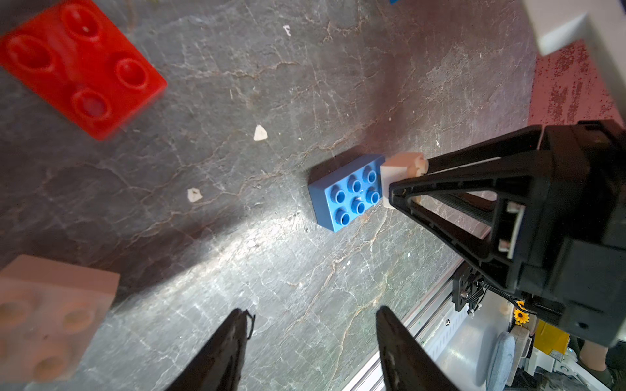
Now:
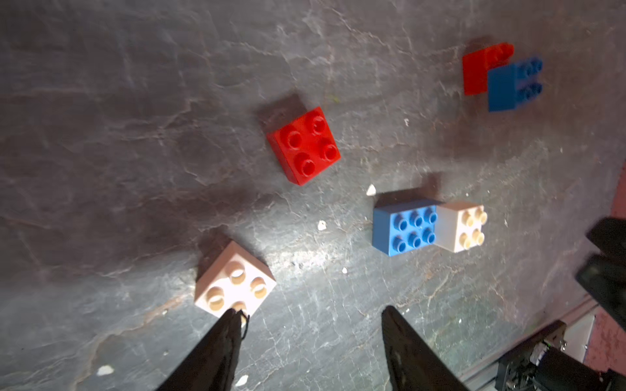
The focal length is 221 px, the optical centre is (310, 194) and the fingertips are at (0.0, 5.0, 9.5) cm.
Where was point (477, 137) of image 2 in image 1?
[389, 47]
